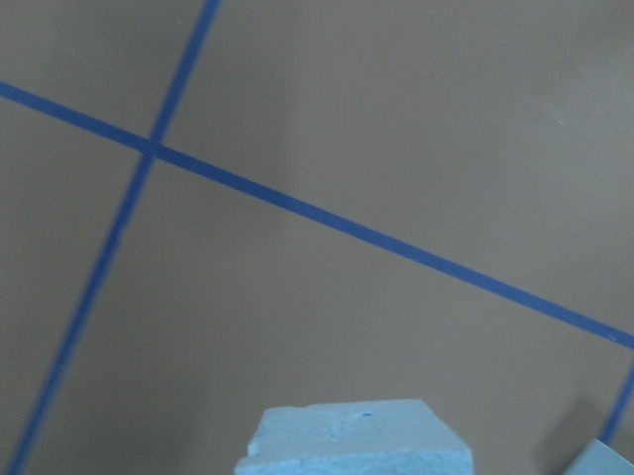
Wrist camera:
Say the depth of the spot at pixel (323, 290). Use a full sentence. -> The estimated depth of the spot at pixel (323, 290) from the camera is 336 mm.
Guess how far the spot at pixel (562, 232) is from the lens. Use a full sentence. -> The camera's distance to the spot at pixel (562, 232) comes out to 340 mm.
Depth reading at the spot at pixel (425, 383)? Use a full sentence. -> Seen from the camera, the spot at pixel (425, 383) lies at a depth of 343 mm.
Give an estimate of the distance between the spot at pixel (425, 383) and the spot at pixel (38, 246). Use a full sentence. -> As the crow flies, the spot at pixel (425, 383) to the spot at pixel (38, 246) is 298 mm.
Camera-to-spot at pixel (38, 246) range? Use a full sentence. -> The picture puts the spot at pixel (38, 246) at a depth of 326 mm.
